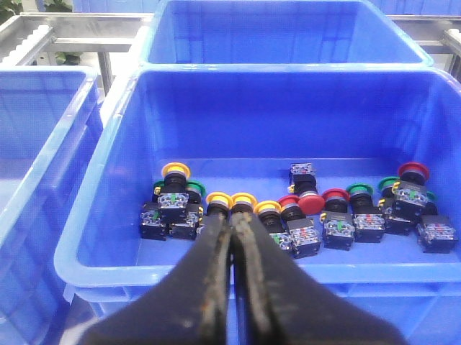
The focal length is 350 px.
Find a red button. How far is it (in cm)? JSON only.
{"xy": [310, 204], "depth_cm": 48.1}
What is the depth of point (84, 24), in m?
1.071
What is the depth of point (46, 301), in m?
0.340
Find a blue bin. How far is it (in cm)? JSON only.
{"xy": [101, 237], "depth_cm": 31.5}
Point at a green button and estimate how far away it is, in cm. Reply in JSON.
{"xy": [194, 190], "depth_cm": 48.2}
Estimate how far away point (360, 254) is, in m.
0.447
